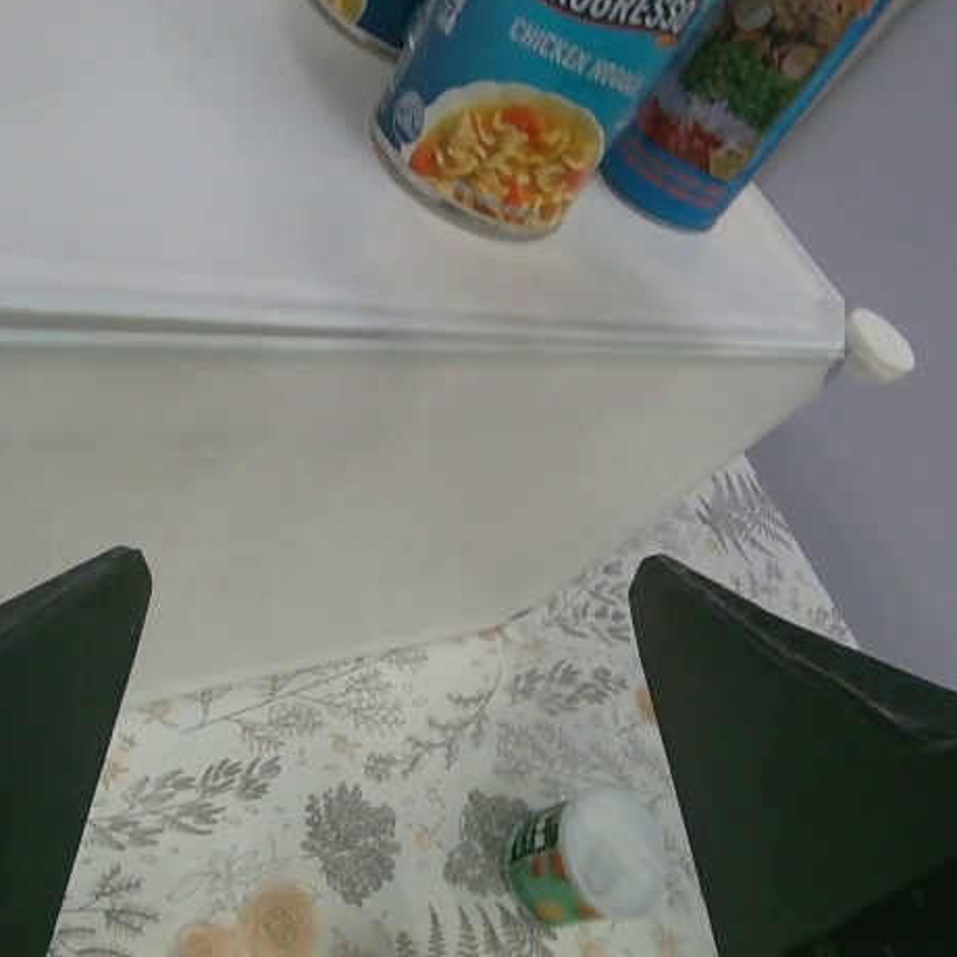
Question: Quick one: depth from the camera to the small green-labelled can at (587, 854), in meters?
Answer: 0.434 meters or so.

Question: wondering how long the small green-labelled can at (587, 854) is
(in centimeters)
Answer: Roughly 8.9 centimeters at its longest.

